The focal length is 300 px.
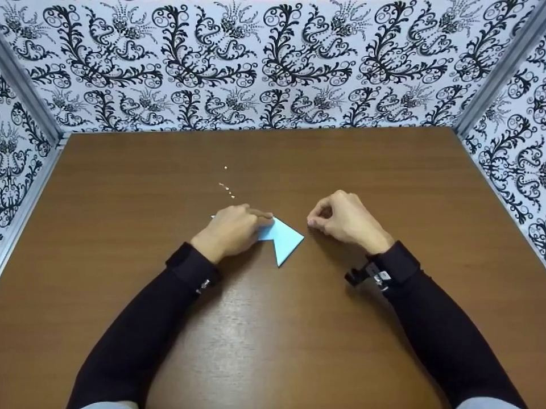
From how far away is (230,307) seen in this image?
0.544 m

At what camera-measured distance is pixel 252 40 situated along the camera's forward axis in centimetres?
66.9

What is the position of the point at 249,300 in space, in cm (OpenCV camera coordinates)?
(-4.4, 17.9, 55.4)

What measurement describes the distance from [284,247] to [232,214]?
0.462 ft

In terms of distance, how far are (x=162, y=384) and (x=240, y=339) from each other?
140mm

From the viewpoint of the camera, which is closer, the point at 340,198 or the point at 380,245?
the point at 380,245

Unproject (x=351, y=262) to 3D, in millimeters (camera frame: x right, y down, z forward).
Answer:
(155, 117, 620)

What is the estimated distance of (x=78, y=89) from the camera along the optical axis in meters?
0.731

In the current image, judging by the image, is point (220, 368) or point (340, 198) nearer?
point (220, 368)

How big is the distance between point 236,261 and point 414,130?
0.664 meters

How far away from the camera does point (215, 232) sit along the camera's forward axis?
20.51 inches

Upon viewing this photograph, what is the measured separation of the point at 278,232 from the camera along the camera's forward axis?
65.0 cm

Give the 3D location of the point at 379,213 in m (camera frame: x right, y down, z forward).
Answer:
(0.242, 0.020, 0.714)

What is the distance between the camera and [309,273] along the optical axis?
597 mm

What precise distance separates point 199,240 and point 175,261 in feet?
0.176

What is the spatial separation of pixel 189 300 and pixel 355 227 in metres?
0.312

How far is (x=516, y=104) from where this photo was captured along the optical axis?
0.785m

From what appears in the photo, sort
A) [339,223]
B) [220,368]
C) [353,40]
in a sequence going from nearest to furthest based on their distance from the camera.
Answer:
[220,368]
[339,223]
[353,40]

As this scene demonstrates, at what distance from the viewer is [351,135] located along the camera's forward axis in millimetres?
891

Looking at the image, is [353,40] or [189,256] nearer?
[189,256]

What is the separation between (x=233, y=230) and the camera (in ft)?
1.750

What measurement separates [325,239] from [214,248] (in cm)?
25.5

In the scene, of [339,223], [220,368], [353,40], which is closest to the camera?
[220,368]
